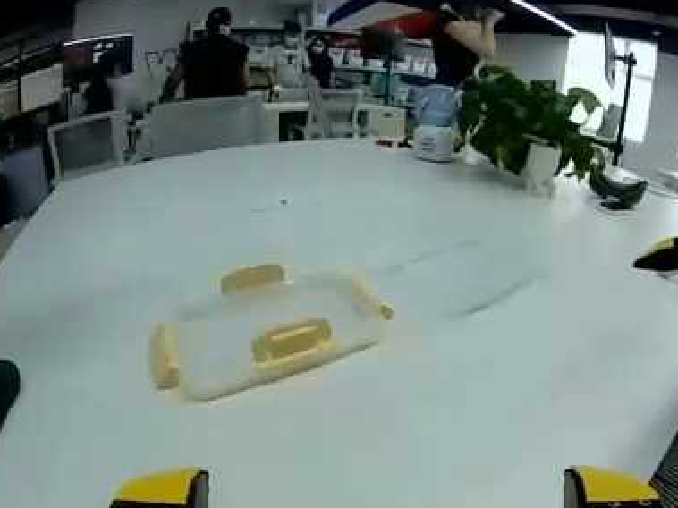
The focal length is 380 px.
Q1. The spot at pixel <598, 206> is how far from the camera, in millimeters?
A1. 747 millimeters

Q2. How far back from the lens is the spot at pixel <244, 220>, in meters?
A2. 0.539 meters

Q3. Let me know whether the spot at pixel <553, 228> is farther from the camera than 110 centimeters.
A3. no

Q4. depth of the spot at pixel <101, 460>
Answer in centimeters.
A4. 18.3 centimeters

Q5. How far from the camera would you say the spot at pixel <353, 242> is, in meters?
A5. 0.478 meters

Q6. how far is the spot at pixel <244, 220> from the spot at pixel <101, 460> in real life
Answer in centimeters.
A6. 39.7 centimeters

